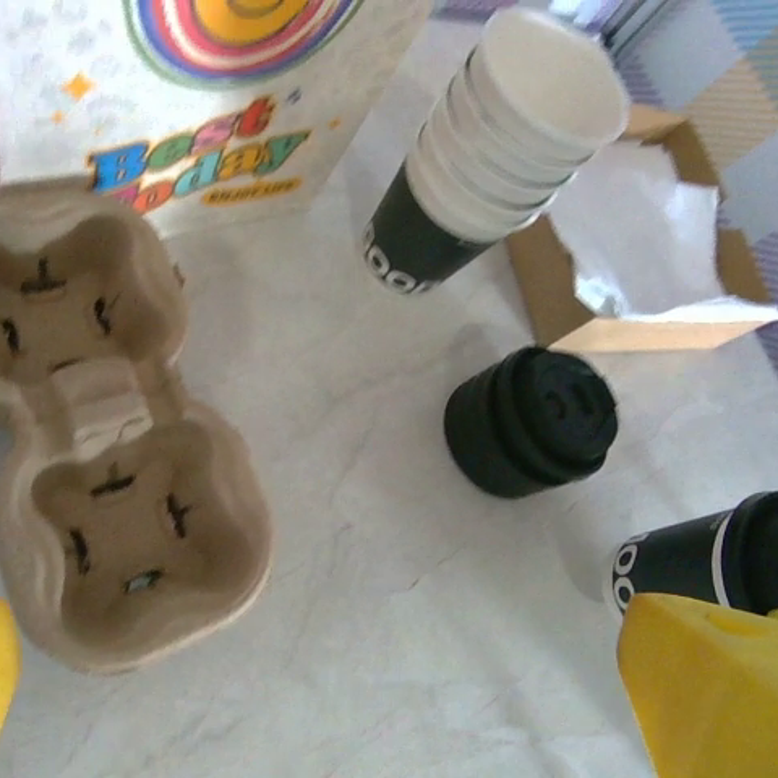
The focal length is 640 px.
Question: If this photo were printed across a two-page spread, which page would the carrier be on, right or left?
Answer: left

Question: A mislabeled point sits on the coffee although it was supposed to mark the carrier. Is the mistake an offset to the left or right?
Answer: right

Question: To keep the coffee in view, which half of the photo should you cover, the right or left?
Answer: left

